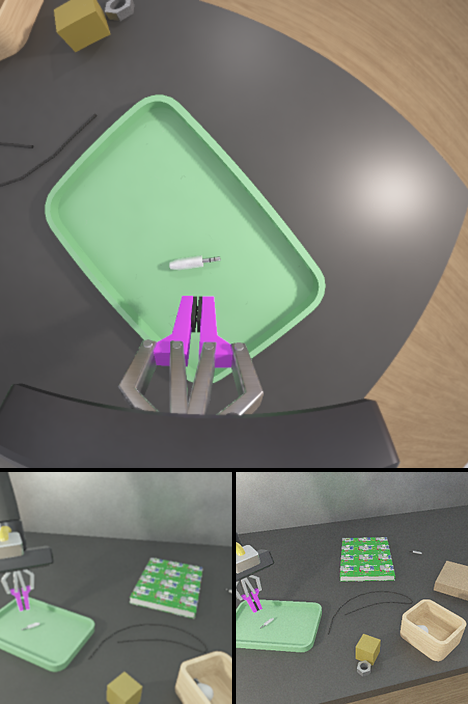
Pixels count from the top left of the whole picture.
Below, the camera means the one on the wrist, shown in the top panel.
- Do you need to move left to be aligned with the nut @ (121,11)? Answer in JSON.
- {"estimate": true}
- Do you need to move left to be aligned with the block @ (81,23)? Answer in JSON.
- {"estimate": true}
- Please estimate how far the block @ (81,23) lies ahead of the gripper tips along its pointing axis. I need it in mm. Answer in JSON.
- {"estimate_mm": 84}
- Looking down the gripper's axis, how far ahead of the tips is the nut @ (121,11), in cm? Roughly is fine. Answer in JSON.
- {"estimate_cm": 11}
